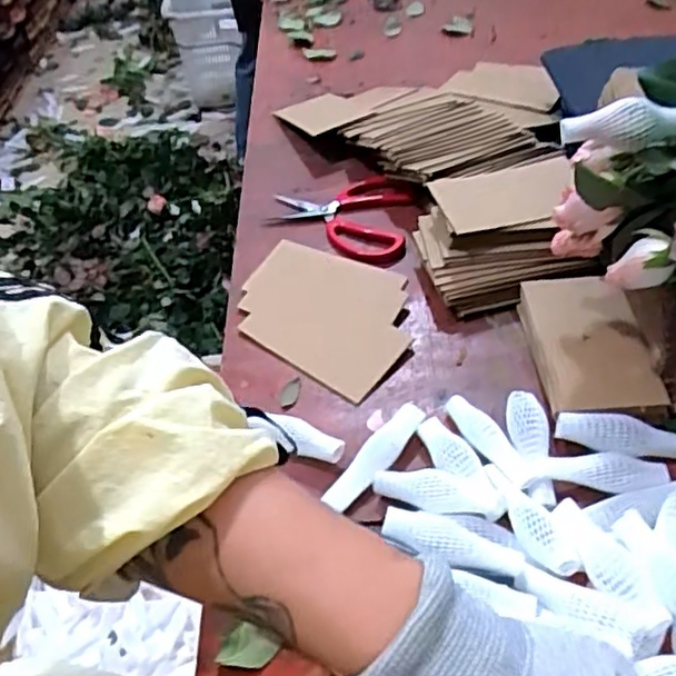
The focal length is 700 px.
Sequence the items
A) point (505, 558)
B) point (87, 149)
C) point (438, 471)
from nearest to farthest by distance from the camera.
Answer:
point (505, 558) < point (438, 471) < point (87, 149)

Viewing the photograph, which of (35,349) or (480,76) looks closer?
(35,349)

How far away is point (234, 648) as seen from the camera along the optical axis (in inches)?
17.64

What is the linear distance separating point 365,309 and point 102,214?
1798mm

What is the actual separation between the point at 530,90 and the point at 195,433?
85.4cm

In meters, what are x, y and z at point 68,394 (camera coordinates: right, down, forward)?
(-0.107, 0.022, 0.278)

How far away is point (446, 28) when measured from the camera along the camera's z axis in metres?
1.069

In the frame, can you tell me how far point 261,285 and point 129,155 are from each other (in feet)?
6.446

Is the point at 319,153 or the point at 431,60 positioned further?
the point at 431,60

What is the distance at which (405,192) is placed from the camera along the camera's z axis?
0.764 m

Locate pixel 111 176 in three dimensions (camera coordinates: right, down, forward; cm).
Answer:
(-77.7, -55.6, 238.9)

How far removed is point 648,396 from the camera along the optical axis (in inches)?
20.77

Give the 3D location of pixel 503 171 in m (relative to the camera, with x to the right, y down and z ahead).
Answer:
(0.165, -0.166, 0.700)

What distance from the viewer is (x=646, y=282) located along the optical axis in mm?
480

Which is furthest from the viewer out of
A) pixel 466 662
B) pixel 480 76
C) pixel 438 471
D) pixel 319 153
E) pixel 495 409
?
pixel 480 76

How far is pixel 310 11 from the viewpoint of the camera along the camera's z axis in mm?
1153

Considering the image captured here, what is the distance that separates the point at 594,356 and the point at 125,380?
39.0cm

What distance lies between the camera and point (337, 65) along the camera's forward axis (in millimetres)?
1015

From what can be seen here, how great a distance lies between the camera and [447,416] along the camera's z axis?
54.8 centimetres

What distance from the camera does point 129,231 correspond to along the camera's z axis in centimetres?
208.7

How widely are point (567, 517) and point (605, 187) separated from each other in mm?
223

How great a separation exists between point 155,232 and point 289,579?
2018 mm

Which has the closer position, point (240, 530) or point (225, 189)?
point (240, 530)
